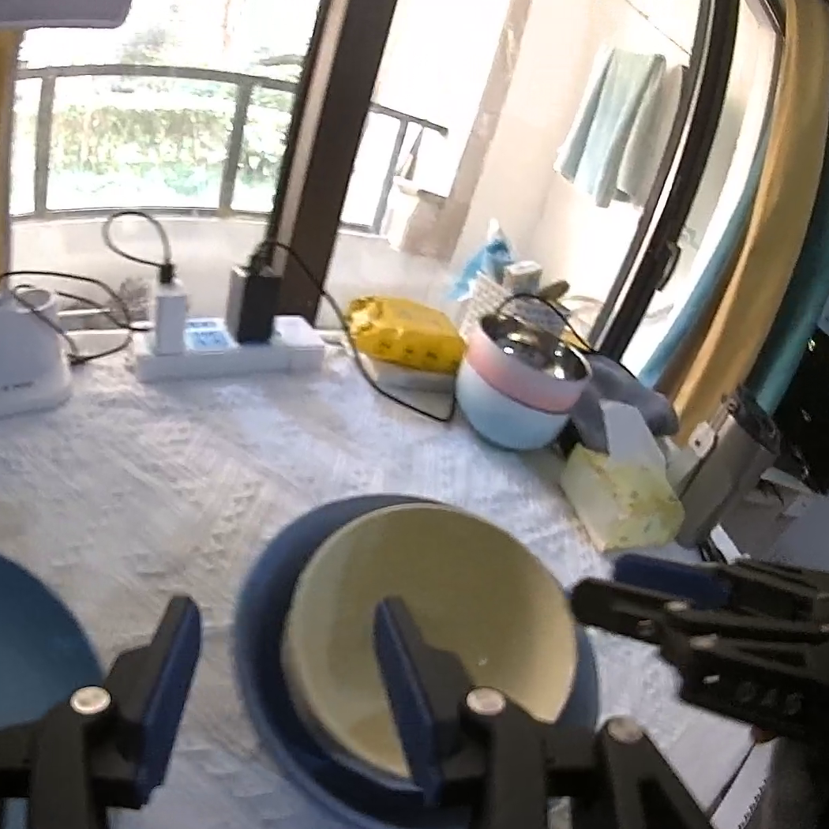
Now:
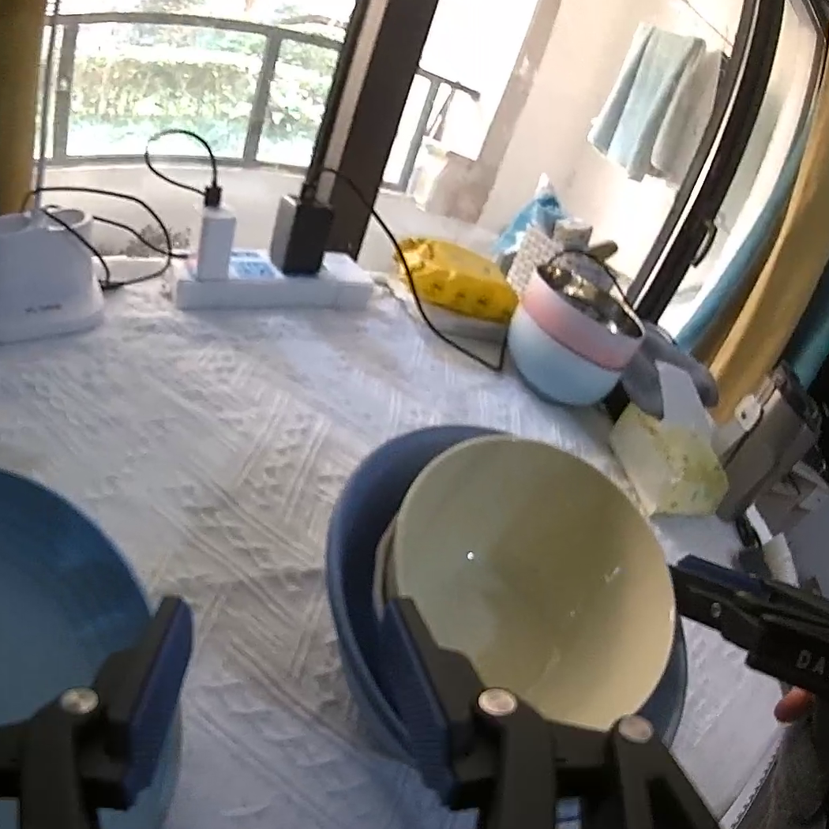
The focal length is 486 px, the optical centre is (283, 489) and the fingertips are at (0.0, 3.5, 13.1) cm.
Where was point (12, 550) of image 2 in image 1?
out of view
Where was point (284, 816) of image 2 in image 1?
out of view
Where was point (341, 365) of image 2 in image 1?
[290, 430]
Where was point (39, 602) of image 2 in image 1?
[14, 657]
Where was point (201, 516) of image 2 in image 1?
[153, 581]
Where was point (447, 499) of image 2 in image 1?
[352, 567]
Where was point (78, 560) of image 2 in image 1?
[44, 625]
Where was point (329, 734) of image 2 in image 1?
[264, 770]
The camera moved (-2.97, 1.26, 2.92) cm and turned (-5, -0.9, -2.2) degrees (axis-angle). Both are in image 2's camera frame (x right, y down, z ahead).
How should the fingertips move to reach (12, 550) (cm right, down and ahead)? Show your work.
In image 1: out of view, so can't triangulate
Depth ~ 18.4 cm
Right of the camera ~ -11.7 cm
Down from the camera ~ 2.6 cm
Offset = (right, down, depth) - fingertips = (-11.7, 2.6, 18.4) - (0.0, 3.5, 13.1) = (-11.7, -0.9, 5.3) cm
Is that point where the fingertips would close? no
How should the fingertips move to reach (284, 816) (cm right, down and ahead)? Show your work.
In image 1: out of view, so can't triangulate
Depth ~ 15.6 cm
Right of the camera ~ 0.0 cm
Down from the camera ~ 12.6 cm
Offset = (right, down, depth) - fingertips = (0.0, 12.6, 15.6) - (0.0, 3.5, 13.1) = (0.0, 9.1, 2.5) cm
Is that point where the fingertips would close? no
